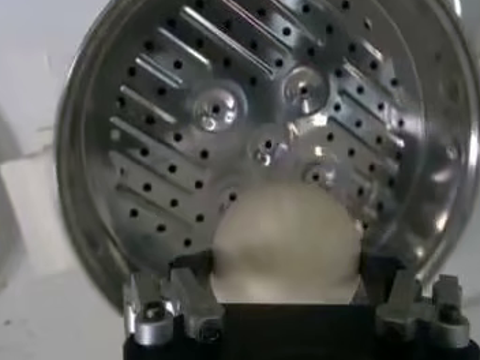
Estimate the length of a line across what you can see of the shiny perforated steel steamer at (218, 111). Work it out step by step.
Actual size ≈ 28.1 cm
Edges: (57, 128), (479, 84)
Size in the image = √((479 - 57)² + (128 - 84)²) = 424 px
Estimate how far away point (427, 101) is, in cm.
36.8
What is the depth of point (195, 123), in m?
0.341
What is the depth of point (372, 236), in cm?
39.6
